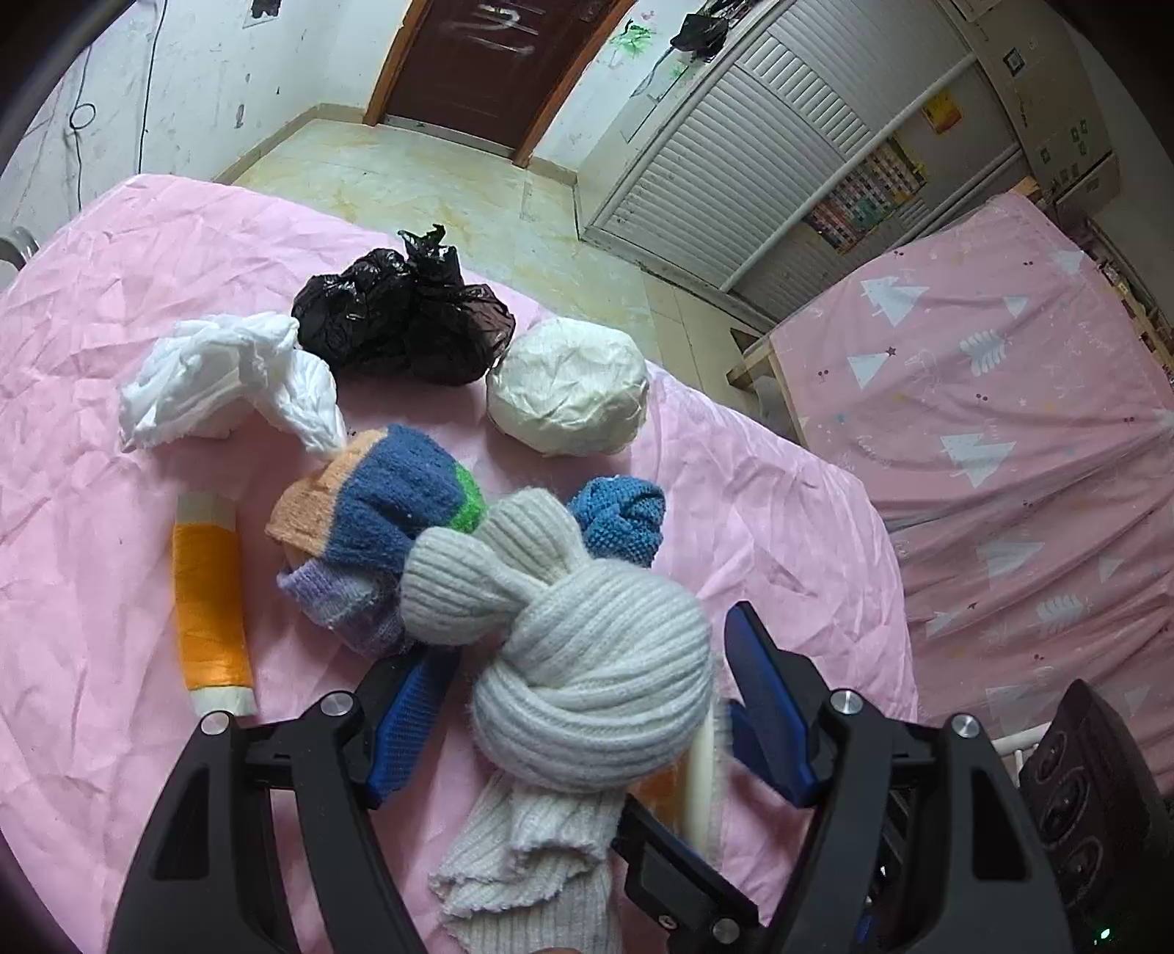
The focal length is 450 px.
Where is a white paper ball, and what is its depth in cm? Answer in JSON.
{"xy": [569, 397], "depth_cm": 13.8}
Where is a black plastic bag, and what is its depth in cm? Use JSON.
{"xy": [404, 316], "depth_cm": 12.0}
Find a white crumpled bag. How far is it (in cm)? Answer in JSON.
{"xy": [221, 382], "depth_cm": 6.2}
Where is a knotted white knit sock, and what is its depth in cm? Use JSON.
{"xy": [595, 661], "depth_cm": 8.1}
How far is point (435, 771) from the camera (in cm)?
9.9
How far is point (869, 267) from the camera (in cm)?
121.5
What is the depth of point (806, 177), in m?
1.35
